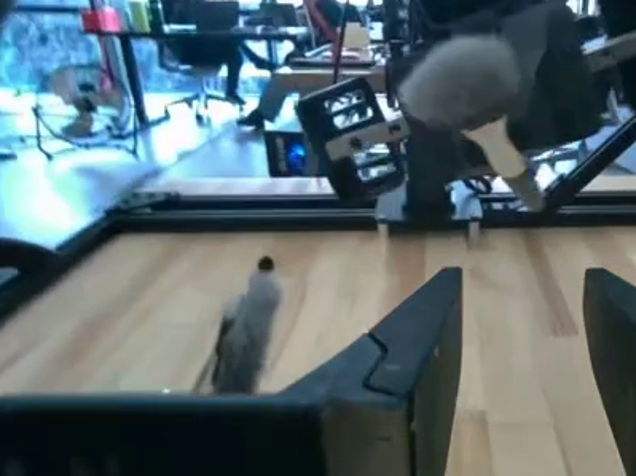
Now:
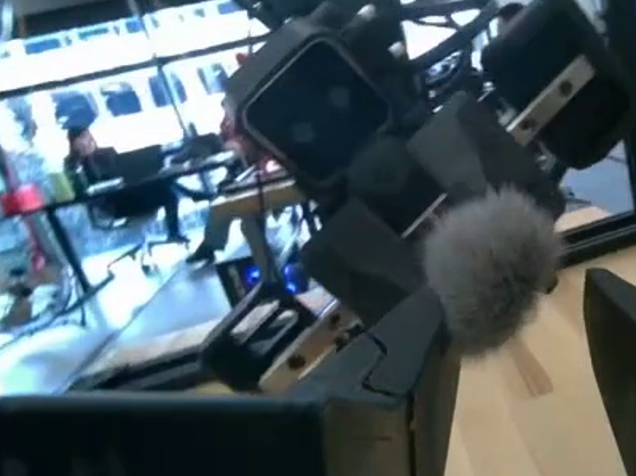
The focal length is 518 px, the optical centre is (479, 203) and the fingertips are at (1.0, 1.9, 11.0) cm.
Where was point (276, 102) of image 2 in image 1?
out of view
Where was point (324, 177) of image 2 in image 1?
[439, 22]
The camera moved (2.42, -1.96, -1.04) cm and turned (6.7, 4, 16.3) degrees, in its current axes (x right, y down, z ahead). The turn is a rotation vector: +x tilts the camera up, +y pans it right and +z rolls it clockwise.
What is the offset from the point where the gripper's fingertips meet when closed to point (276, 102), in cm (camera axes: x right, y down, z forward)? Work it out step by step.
Same point in image 1: out of view, so can't triangulate
Depth ≈ 18.3 cm
Right of the camera = (x - centre x) · depth / focal length = (276 - 479) · 18.3 / 518 = -7.2 cm
Down from the camera = (y - centre y) · depth / focal length = (102 - 203) · 18.3 / 518 = -3.6 cm
Offset = (right, down, depth) - fingertips = (-7.2, -3.6, 18.3) - (1.0, 1.9, 11.0) = (-8.2, -5.5, 7.3) cm
Is that point where the fingertips would close? no
